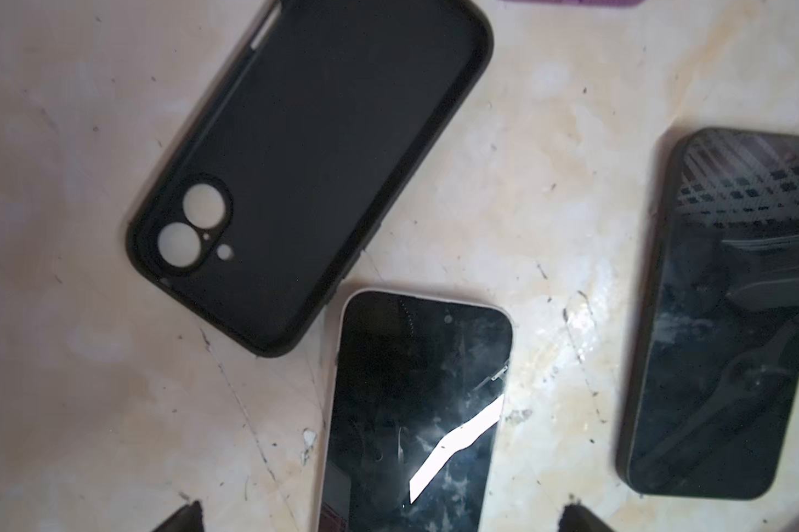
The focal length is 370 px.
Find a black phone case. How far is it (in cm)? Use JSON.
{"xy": [332, 107], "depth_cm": 14.5}
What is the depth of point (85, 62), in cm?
14.0
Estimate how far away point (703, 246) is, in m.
0.15
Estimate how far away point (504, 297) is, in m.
0.16
